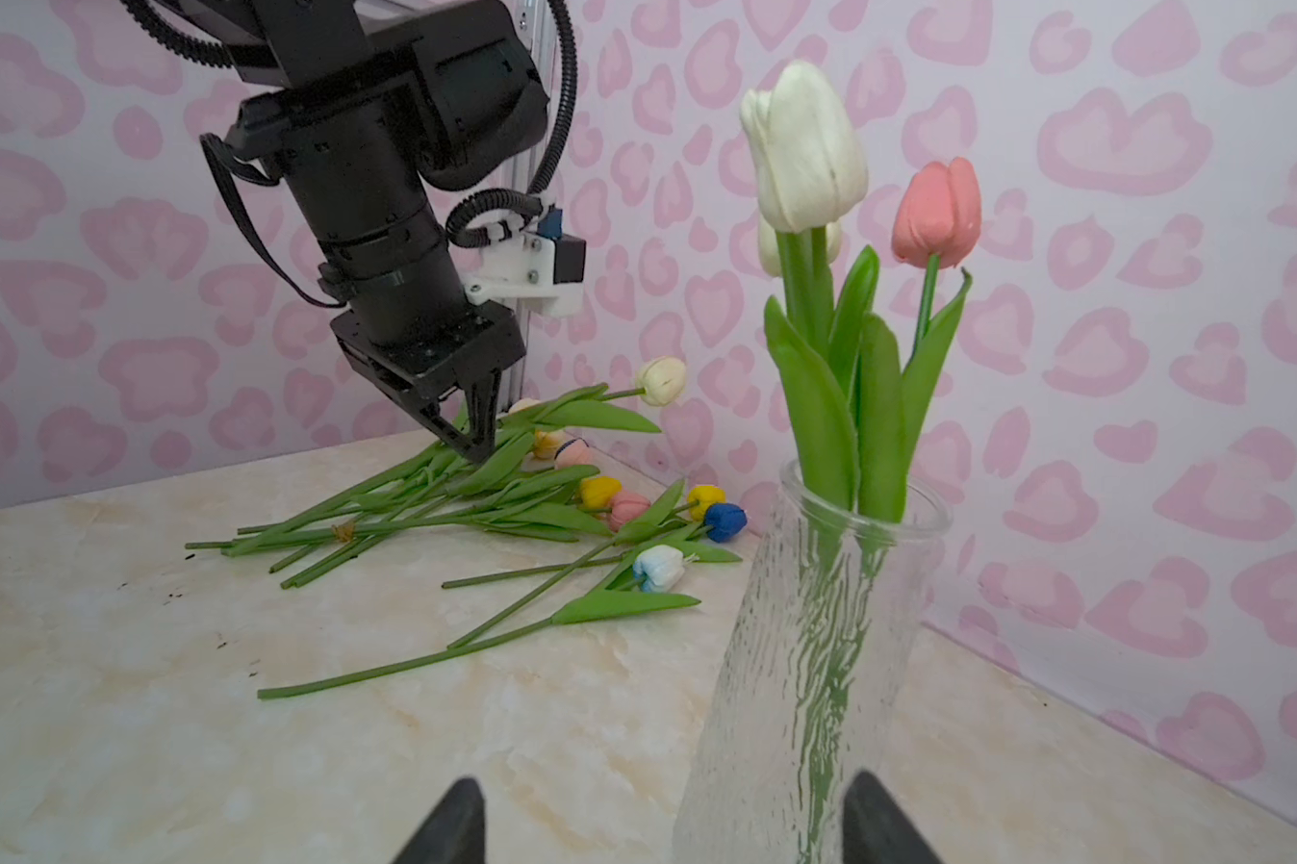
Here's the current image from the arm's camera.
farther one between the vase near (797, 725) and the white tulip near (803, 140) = vase
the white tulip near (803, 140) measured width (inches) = 1.2
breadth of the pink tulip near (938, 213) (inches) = 1.3
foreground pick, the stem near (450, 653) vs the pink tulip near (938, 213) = pink tulip
